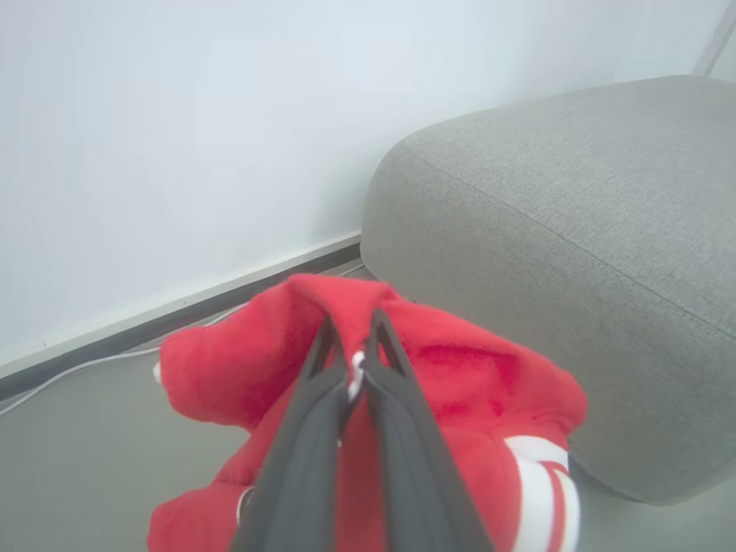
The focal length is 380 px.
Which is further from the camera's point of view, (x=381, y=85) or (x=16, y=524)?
(x=381, y=85)

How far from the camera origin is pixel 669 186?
43.9cm

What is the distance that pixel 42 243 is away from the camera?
50.2 centimetres

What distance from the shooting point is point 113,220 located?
543mm

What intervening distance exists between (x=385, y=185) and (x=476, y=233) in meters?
0.183

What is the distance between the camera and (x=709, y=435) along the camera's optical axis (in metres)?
0.330

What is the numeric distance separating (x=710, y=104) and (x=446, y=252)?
2.027ft

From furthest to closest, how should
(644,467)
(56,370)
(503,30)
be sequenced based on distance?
(503,30) → (56,370) → (644,467)

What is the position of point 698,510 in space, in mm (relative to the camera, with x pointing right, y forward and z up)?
(486, 523, -345)

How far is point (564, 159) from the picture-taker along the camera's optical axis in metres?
0.488

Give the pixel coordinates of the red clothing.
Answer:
(457, 375)

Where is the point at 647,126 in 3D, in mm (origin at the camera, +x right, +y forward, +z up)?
(426, 576, 229)

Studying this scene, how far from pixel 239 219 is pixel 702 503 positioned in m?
0.856

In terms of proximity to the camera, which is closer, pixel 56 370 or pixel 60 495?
pixel 60 495

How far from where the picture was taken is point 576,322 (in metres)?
0.395

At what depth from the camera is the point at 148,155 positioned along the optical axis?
0.520 metres

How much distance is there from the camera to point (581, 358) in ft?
1.306

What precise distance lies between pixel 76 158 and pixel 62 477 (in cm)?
42.8
